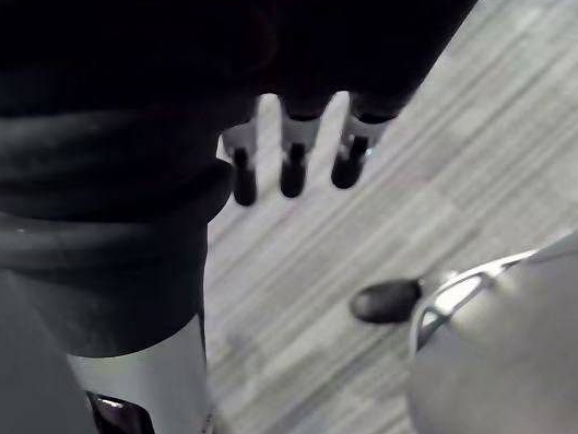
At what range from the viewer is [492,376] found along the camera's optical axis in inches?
6.13

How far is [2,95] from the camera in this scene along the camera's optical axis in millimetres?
39

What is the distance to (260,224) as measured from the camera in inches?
25.48

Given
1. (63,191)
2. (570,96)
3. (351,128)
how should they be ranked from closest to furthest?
(63,191), (351,128), (570,96)

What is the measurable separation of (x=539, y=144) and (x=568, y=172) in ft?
0.182

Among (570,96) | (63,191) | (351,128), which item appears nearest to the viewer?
(63,191)

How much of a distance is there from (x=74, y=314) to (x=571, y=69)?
70.3cm

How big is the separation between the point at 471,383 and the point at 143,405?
157 millimetres

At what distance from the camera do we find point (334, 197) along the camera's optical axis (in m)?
0.607

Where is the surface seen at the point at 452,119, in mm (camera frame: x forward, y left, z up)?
(568, -269, 160)

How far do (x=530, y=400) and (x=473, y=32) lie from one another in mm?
629

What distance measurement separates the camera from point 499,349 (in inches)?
6.42

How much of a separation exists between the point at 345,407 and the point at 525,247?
362 mm

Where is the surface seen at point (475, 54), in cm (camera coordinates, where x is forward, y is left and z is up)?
(57.8, -31.0, 27.1)

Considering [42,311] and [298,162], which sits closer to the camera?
[42,311]

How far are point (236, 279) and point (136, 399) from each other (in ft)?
1.913

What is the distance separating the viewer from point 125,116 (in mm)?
45

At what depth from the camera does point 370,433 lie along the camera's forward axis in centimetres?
50.3

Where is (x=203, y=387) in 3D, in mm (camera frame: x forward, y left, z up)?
(80, 22, -43)

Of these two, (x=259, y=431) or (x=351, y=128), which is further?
(x=259, y=431)

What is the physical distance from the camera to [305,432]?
0.536 meters

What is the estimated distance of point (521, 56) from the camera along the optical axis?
55.4 cm

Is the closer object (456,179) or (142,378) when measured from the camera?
(142,378)
